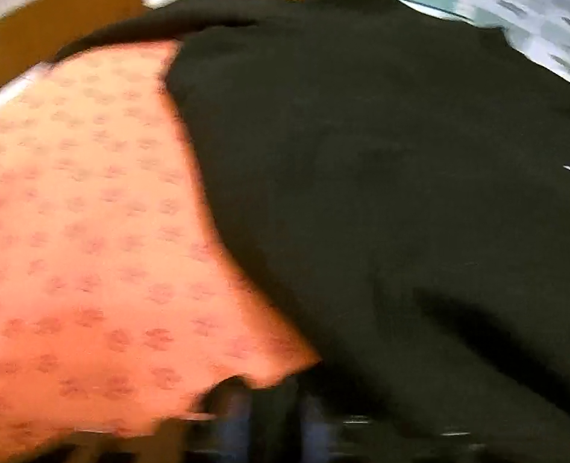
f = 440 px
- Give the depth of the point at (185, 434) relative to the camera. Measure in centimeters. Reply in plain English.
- In this image, the depth of the point at (185, 434) is roughly 8.4 cm.
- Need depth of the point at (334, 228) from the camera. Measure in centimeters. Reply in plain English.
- The camera sees the point at (334, 228) at a depth of 18.0 cm.
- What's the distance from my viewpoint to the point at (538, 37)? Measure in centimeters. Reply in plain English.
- The estimated depth of the point at (538, 37) from the camera is 45.0 cm.
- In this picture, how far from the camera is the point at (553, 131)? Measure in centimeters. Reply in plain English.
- The distance from the camera to the point at (553, 131) is 29.7 cm.
